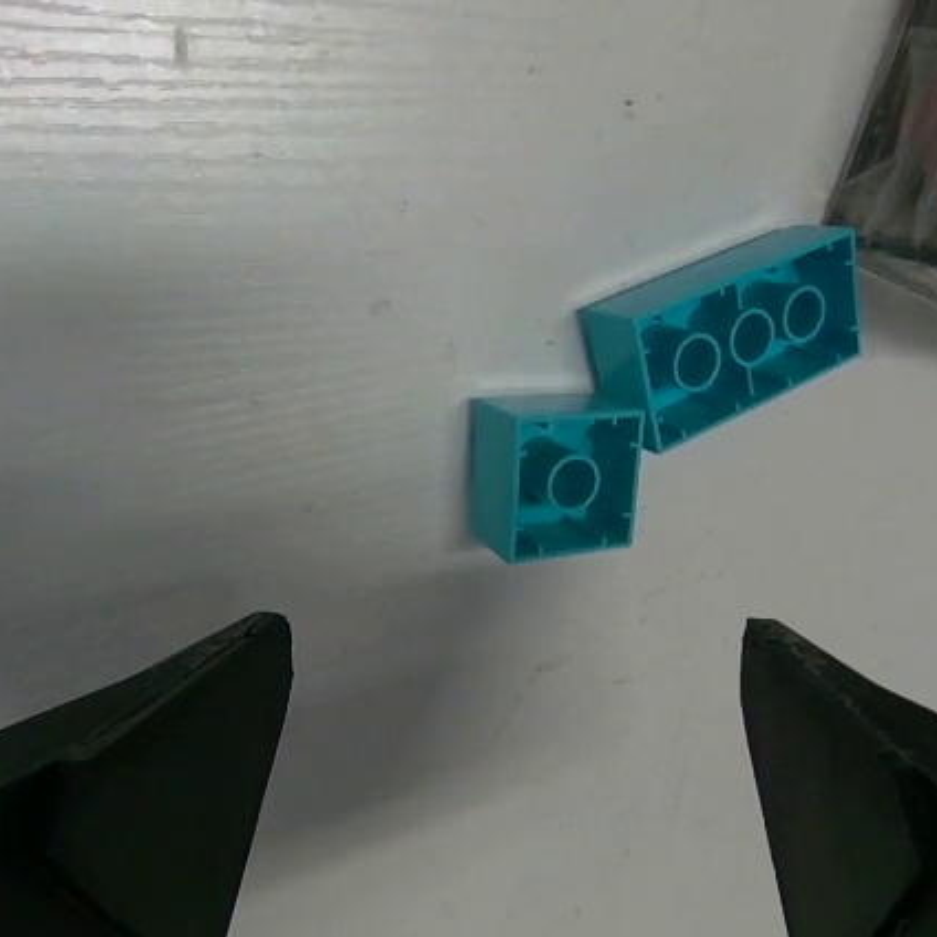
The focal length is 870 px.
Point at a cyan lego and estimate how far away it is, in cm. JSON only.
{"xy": [708, 341], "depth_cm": 19.1}
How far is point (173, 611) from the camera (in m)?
0.17
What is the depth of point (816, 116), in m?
0.21
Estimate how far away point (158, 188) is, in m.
0.15
